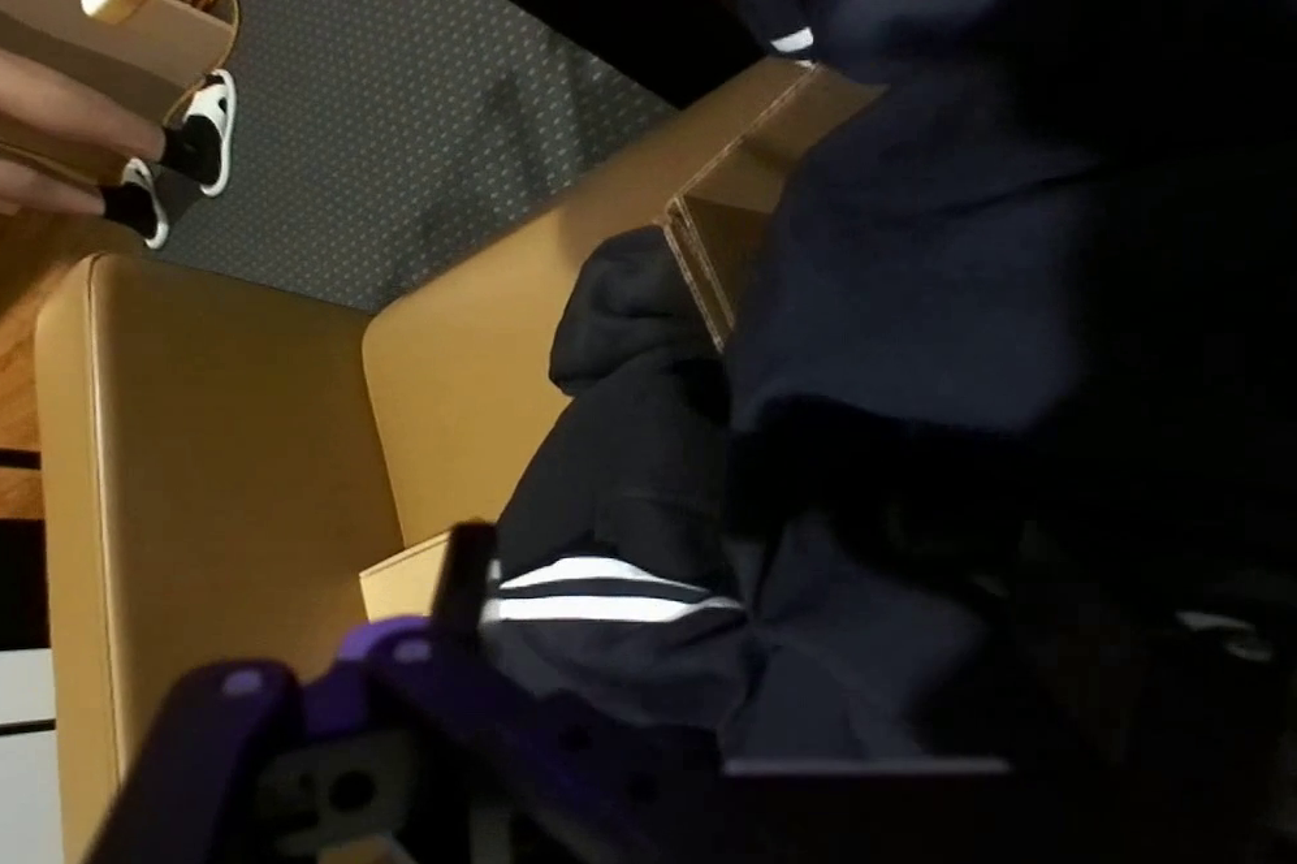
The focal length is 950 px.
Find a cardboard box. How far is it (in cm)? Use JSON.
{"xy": [714, 223], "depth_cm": 37.4}
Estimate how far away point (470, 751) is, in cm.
9.4
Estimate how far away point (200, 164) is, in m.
2.010
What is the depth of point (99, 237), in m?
2.313
